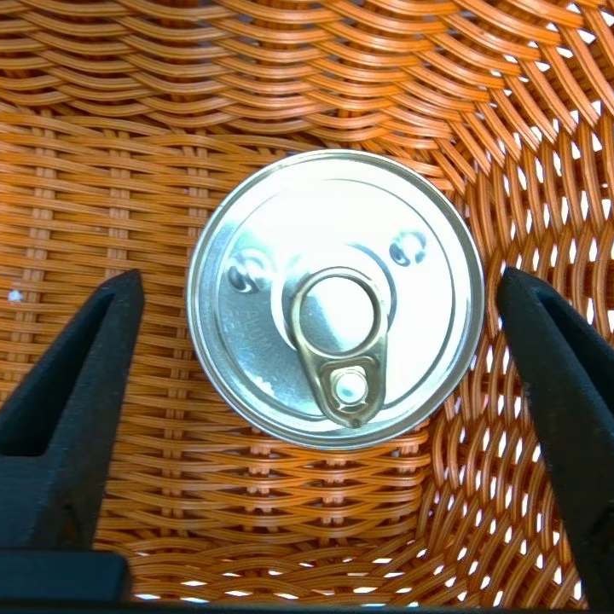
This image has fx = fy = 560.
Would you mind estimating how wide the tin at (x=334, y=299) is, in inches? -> 2.6
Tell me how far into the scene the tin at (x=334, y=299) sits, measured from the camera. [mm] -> 122
